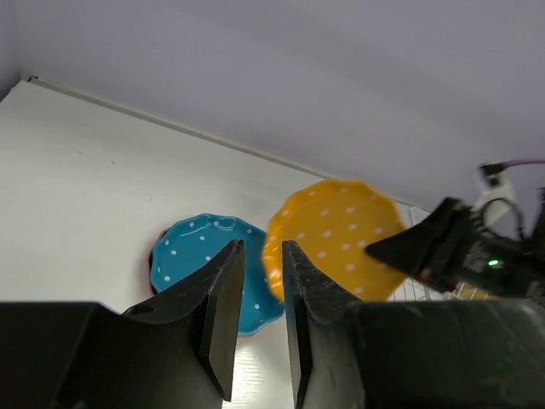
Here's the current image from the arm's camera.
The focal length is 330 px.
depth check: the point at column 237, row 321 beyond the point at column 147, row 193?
nope
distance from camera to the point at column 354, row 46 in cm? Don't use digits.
sixty-one centimetres
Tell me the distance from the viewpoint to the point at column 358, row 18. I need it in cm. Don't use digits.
fifty-eight centimetres
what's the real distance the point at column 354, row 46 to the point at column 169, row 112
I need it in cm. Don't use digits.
thirty-nine centimetres
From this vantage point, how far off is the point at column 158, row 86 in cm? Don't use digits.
sixty-five centimetres
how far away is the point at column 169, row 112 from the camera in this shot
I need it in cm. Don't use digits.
sixty-nine centimetres
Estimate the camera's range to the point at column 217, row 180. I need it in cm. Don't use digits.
sixty-two centimetres
